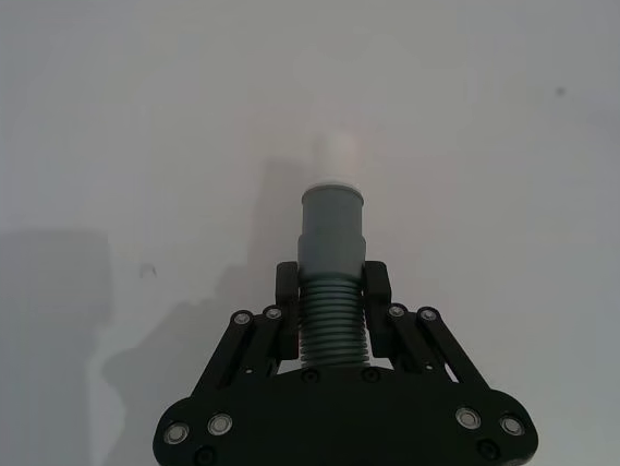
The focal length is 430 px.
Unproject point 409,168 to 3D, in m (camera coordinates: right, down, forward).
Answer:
(0.052, -0.034, 0.224)

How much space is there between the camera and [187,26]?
247mm

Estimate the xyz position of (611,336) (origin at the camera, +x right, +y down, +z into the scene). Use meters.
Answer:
(0.145, 0.050, 0.203)

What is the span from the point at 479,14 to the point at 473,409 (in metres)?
0.247

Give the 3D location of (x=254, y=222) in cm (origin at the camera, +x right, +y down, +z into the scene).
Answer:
(-2.8, -0.6, 21.8)

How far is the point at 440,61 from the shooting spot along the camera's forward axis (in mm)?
248

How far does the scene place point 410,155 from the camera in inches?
8.95

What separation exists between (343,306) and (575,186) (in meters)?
0.161

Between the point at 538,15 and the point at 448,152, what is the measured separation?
0.412 ft

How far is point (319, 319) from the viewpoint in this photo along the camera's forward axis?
15.7cm

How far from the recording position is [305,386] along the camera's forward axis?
0.113 m

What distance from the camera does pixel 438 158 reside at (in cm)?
22.8

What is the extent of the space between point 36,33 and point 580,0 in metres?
0.338

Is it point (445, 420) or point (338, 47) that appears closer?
point (445, 420)

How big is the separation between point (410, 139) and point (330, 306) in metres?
0.116

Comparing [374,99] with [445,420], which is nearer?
[445,420]

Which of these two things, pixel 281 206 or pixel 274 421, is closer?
pixel 274 421

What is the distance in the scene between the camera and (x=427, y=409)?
0.352 feet

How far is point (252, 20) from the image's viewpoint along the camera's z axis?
251 mm

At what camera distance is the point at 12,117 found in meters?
0.220

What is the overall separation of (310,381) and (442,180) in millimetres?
145
